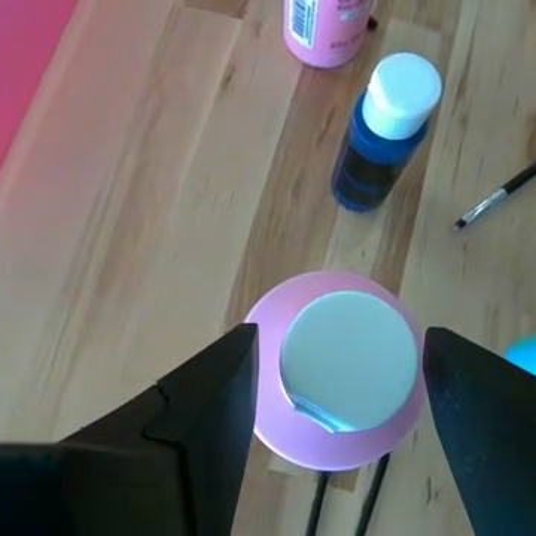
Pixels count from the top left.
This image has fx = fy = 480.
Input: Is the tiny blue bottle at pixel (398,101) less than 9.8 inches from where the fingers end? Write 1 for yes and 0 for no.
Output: 1
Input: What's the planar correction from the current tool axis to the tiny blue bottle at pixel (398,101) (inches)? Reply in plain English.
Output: It's 1.0 inches to the right and 2.1 inches up.
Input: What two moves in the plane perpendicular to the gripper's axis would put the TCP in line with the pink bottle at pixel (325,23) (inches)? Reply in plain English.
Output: The sideways and vertical offset from the gripper's axis to the pink bottle at pixel (325,23) is 0.1 inches to the right and 3.7 inches up.
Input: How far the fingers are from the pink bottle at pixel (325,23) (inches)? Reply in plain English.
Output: About 8.4 inches straight-line.
